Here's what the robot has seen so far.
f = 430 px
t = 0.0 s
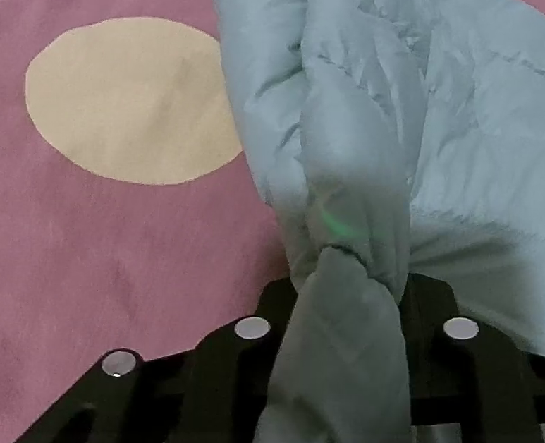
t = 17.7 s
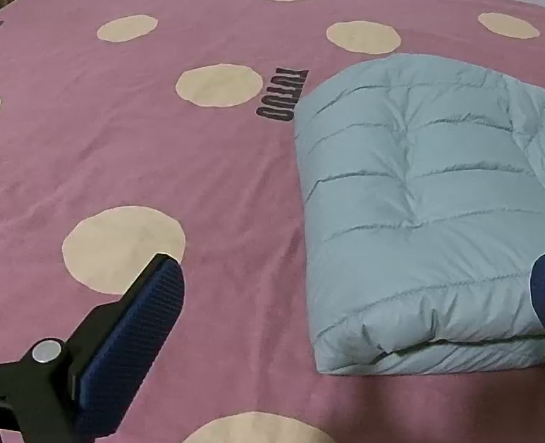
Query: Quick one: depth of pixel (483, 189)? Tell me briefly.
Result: Depth: 27.1 centimeters.
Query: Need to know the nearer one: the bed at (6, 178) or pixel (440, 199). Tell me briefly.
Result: Pixel (440, 199).
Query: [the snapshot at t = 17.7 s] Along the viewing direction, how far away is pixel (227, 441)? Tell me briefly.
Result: About 24.3 centimeters.
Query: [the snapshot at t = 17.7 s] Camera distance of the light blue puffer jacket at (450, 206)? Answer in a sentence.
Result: It's about 26.7 centimeters away.
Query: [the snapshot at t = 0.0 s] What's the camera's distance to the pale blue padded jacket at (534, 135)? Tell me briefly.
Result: 18.9 centimeters.
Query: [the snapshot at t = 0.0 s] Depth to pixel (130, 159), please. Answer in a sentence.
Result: It's about 17.1 centimeters away.
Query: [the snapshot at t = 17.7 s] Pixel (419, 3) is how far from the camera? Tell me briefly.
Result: 66.1 centimeters from the camera.
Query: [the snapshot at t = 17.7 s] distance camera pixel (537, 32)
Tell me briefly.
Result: About 59.1 centimeters from the camera.
